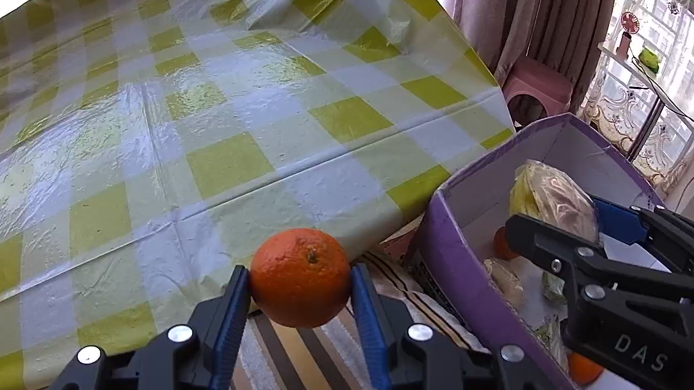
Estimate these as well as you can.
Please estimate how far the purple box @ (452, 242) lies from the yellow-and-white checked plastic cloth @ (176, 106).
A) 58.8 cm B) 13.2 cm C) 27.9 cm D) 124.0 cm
C
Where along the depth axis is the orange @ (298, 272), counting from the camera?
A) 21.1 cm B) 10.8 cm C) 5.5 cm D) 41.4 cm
B
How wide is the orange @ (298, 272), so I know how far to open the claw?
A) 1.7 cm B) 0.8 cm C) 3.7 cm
C
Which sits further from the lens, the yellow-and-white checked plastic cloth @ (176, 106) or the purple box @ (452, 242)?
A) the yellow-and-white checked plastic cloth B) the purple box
A
